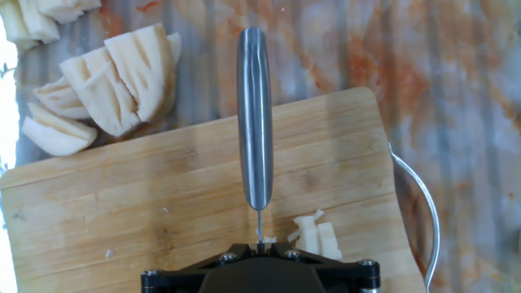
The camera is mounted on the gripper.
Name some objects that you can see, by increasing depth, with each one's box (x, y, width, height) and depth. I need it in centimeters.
1. white vegetable piece: [317, 222, 25, 38]; 28.9 cm
2. white vegetable piece: [294, 216, 26, 39]; 29.0 cm
3. white vegetable piece: [59, 47, 81, 90]; 29.8 cm
4. white vegetable piece: [104, 24, 72, 98]; 30.2 cm
5. white vegetable piece: [33, 77, 57, 42]; 31.7 cm
6. wooden cutting board: [1, 88, 423, 204]; 31.7 cm
7. white vegetable piece: [21, 103, 76, 53]; 31.9 cm
8. white vegetable piece: [167, 33, 15, 34]; 32.7 cm
9. white vegetable piece: [0, 1, 37, 48]; 33.2 cm
10. white vegetable piece: [19, 0, 41, 44]; 33.3 cm

